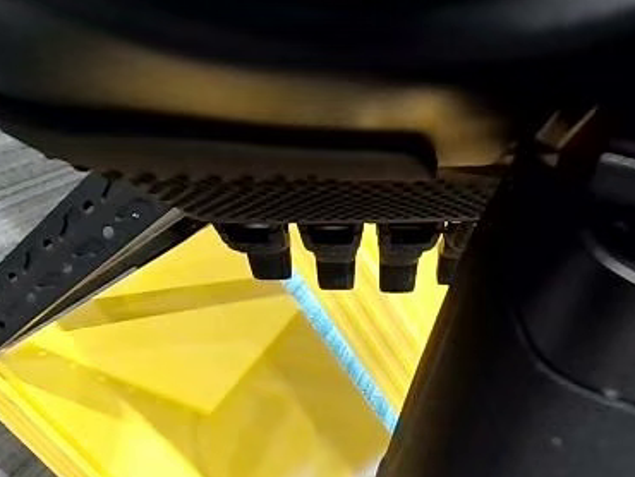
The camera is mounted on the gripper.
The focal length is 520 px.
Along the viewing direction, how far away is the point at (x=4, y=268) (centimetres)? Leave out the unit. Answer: 44.1
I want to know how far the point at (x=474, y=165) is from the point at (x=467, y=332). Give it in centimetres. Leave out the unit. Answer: 2.1
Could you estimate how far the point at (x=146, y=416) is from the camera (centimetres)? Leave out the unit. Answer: 57.7
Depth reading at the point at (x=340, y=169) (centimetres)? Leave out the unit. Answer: 6.7
